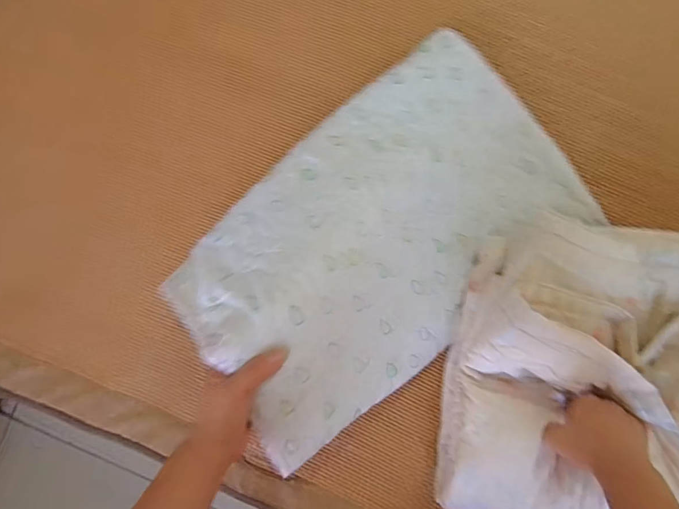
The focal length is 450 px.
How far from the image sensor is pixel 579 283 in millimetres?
456

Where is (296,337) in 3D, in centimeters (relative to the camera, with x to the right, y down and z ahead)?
(-4.1, 7.9, 43.5)

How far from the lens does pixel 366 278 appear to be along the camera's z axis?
0.490m

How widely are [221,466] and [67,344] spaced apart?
1.144 ft

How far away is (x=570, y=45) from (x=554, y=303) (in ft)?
1.285

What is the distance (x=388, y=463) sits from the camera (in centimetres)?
57.5

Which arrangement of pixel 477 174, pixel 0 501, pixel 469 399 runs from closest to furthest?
pixel 469 399, pixel 477 174, pixel 0 501

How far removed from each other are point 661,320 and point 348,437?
1.283 ft

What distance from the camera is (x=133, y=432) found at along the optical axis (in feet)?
1.935

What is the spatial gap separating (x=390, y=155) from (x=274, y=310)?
22.4 cm

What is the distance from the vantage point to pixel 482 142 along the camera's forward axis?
1.787 feet

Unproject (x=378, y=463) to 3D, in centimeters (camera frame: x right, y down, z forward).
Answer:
(5.0, 26.8, 57.6)

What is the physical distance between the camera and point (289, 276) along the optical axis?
1.472ft

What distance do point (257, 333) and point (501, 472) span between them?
11.60 inches

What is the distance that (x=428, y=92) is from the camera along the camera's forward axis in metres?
0.548

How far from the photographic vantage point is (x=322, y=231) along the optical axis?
47.1cm

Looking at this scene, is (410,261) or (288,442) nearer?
(288,442)

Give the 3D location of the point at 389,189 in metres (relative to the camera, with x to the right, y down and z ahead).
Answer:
(0.057, -0.074, 0.508)

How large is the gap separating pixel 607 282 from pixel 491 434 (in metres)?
0.203

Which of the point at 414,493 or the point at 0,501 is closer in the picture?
the point at 414,493

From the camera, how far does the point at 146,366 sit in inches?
23.96

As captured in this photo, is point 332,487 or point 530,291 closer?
point 530,291

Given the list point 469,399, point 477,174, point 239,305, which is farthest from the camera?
point 477,174
